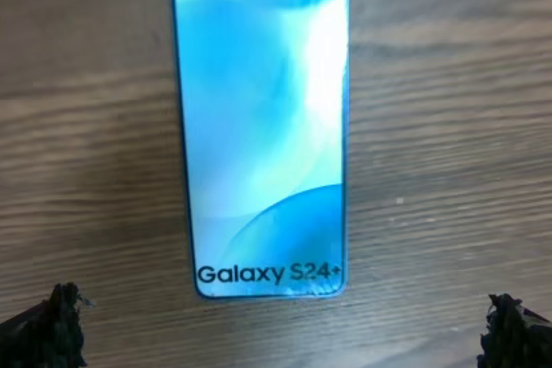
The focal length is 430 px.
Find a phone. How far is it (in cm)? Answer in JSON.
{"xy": [259, 3], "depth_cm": 18.4}
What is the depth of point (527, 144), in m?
0.210
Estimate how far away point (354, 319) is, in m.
0.228
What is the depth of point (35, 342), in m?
0.079
